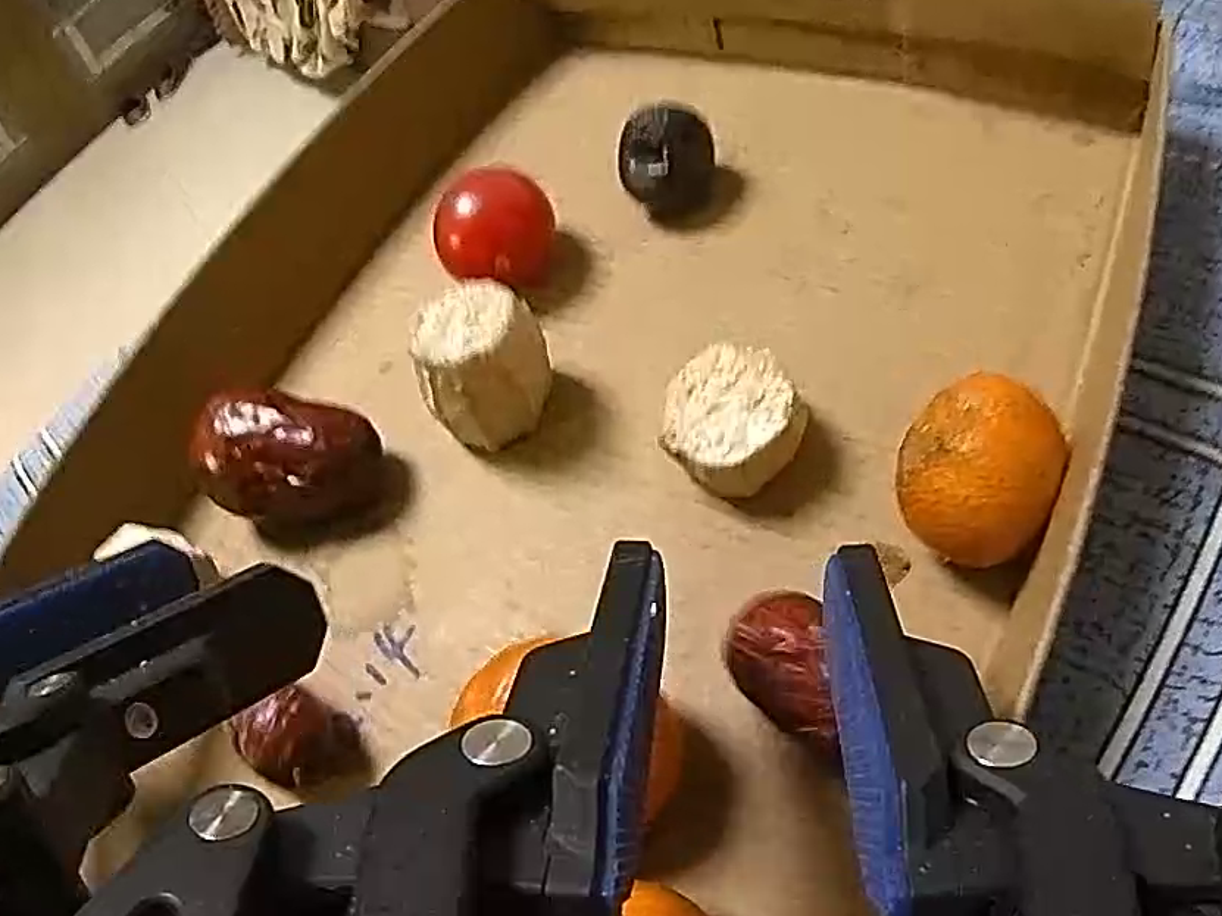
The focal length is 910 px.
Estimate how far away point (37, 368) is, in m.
1.726
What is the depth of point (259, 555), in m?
0.188
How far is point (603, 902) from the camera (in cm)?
6.4
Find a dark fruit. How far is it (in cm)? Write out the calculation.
Location: (669, 146)
Edge pixels: (666, 103), (666, 218)
Size in pixels = 218 - 103 = 115 px
Actual size: about 2.8 cm
Distance = focal length * actual size / size in pixels = 910 * 2.8 / 115 = 22.2 cm
